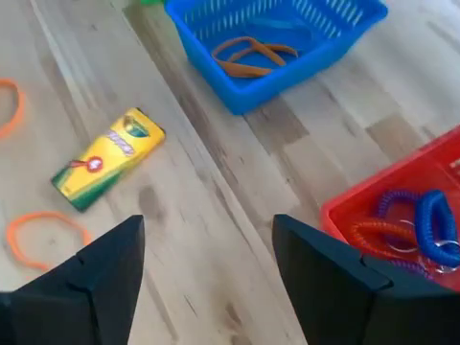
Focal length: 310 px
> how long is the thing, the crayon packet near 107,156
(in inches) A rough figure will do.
4 in.
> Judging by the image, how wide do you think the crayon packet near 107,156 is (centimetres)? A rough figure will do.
4 cm.
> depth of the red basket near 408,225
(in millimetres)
234 mm.
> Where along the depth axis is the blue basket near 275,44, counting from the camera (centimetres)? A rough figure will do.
30 cm.
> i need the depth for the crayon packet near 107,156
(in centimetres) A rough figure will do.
26 cm.
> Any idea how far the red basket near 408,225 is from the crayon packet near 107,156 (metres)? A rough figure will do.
0.24 m.
